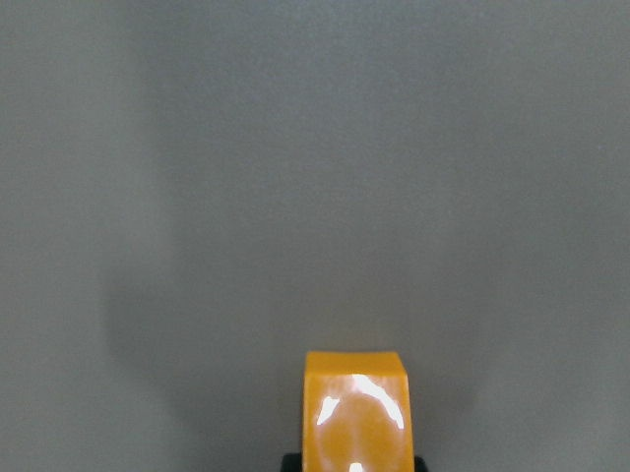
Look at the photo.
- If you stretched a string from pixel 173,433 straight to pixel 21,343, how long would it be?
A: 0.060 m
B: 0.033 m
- A
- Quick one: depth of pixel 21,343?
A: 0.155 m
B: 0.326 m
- A
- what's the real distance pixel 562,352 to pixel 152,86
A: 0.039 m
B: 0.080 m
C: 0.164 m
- C
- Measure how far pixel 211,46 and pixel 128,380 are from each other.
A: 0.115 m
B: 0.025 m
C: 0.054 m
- A
